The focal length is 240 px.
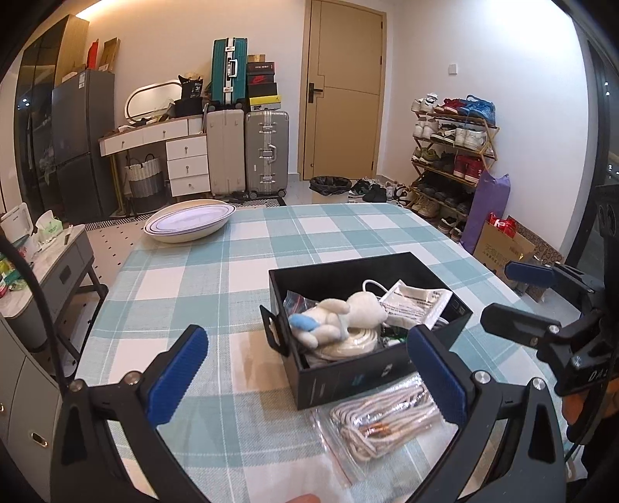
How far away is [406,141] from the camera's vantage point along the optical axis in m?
2.030

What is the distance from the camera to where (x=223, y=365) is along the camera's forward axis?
215 mm

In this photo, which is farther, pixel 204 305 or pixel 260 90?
pixel 260 90

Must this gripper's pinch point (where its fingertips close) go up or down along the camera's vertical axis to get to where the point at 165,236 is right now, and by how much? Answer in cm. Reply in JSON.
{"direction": "up", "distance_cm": 7.2}

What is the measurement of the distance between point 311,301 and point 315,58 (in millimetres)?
2503

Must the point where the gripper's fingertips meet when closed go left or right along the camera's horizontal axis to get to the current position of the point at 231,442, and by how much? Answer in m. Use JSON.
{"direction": "left", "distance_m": 0.064}

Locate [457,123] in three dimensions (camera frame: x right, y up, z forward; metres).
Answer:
(1.052, 0.937, 1.226)

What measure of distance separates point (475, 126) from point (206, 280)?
1.698 m

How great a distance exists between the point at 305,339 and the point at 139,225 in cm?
187.5

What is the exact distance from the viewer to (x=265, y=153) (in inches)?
68.41

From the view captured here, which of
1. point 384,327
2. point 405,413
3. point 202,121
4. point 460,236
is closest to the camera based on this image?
point 405,413

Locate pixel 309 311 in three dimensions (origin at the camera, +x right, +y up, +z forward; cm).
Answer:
(0.2, -4.6, 19.8)

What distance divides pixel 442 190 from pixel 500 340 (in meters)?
1.584

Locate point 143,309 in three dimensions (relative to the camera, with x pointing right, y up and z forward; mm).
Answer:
(-223, -71, 262)

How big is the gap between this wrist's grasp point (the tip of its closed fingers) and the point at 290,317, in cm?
4.1

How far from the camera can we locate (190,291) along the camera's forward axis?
0.306m

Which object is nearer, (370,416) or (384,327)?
(370,416)

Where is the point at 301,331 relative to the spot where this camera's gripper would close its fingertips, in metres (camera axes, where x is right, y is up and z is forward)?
(-0.005, -0.021, 0.043)

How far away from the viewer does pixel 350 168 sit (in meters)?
2.538

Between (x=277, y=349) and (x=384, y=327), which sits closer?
(x=277, y=349)

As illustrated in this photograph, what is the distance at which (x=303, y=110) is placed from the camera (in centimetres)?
204.0

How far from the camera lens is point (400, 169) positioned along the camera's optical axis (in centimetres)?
221.4

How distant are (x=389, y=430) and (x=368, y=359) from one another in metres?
0.069

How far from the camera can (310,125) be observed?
2157mm

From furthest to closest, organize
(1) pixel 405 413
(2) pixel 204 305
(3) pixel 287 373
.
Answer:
(2) pixel 204 305, (3) pixel 287 373, (1) pixel 405 413

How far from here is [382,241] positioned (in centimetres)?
46.2

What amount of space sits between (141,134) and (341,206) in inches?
70.35
